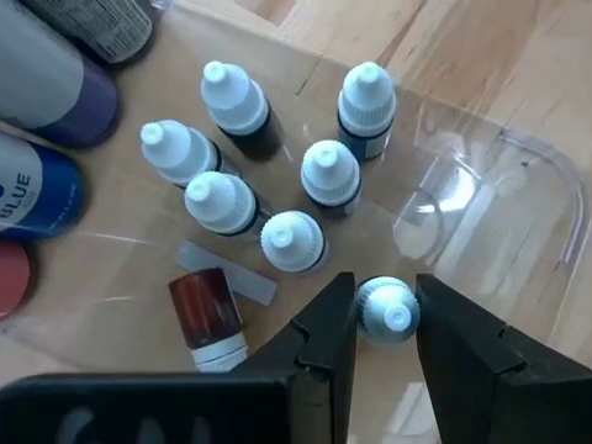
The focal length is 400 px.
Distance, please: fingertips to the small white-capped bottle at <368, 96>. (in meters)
approx. 0.056 m
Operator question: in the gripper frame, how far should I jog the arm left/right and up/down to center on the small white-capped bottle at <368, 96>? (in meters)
left by 0.007 m, up by 0.051 m
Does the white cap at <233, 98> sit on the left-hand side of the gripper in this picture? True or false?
true
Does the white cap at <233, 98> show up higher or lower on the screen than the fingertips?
higher
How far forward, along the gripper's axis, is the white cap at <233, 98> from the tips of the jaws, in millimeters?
approx. 23 mm
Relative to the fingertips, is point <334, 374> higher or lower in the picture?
lower
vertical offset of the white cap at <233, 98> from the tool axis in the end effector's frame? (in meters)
up by 0.051 m
